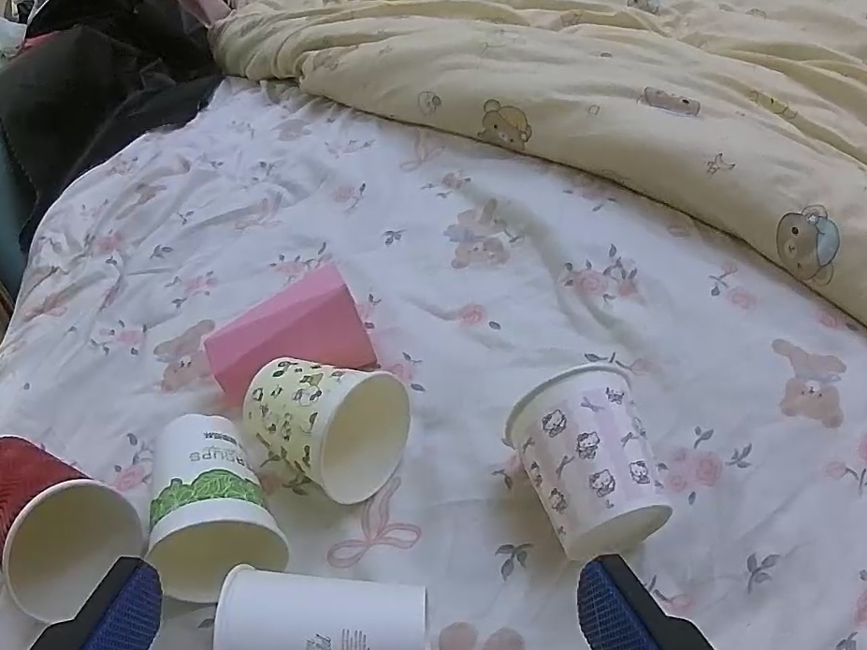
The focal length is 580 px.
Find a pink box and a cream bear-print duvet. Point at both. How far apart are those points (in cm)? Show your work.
Pink box: pixel (295, 332), depth ≈ 33.5 cm
Cream bear-print duvet: pixel (767, 65), depth ≈ 42.2 cm
Difference in the image plane ≈ 56.5 cm
Depth difference = 42.2 − 33.5 = 8.7 cm
Straight-line distance = √(difference in the image plane² + depth difference²) = √(56.5² + 8.7²) = 57.2 cm
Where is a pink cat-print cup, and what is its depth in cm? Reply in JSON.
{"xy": [589, 458], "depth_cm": 23.4}
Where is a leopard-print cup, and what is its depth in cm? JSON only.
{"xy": [327, 426], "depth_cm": 27.0}
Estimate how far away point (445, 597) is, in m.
0.264
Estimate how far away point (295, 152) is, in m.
0.586
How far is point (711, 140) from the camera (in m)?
0.341
